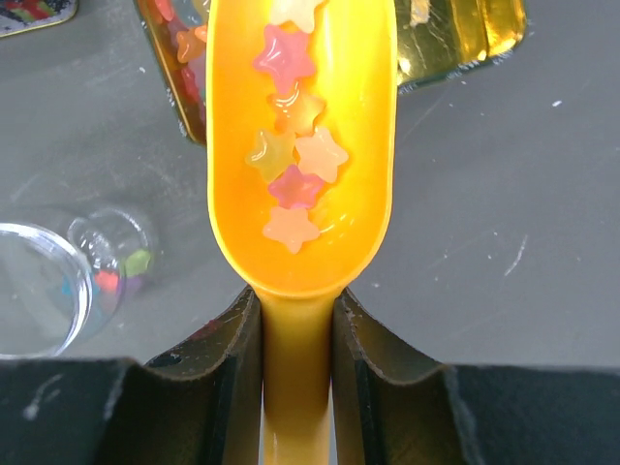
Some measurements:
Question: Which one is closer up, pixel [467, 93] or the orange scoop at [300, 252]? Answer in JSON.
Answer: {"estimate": "orange scoop at [300, 252]"}

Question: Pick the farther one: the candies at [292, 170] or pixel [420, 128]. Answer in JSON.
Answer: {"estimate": "pixel [420, 128]"}

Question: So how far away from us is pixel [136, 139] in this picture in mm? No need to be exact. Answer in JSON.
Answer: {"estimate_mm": 269}

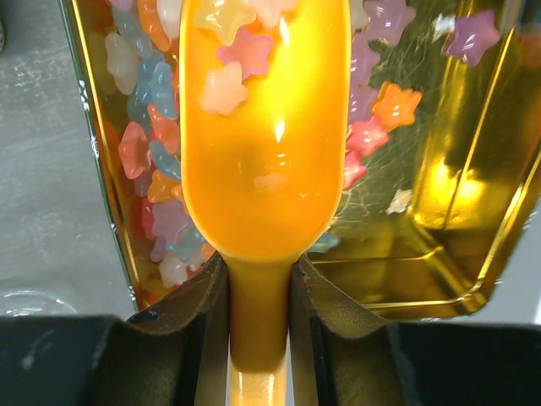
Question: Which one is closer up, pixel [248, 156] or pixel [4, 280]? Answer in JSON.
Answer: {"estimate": "pixel [248, 156]"}

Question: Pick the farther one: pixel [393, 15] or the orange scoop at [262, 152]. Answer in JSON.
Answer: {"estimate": "pixel [393, 15]"}

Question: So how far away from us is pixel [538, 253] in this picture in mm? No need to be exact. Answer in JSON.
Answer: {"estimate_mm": 362}

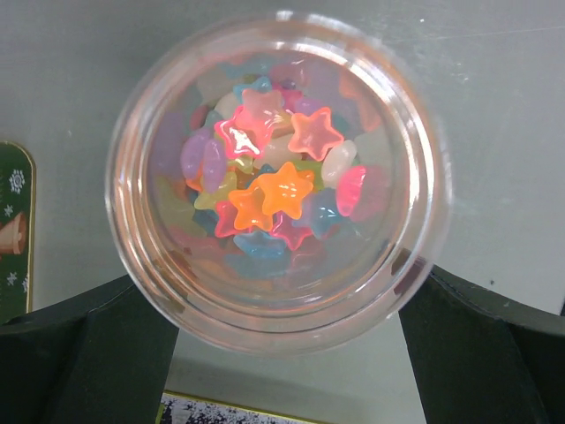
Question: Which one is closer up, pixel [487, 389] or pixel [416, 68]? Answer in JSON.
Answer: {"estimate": "pixel [487, 389]"}

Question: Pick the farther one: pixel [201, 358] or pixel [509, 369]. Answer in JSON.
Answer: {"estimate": "pixel [201, 358]"}

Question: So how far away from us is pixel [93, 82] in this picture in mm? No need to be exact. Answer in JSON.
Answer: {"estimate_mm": 172}

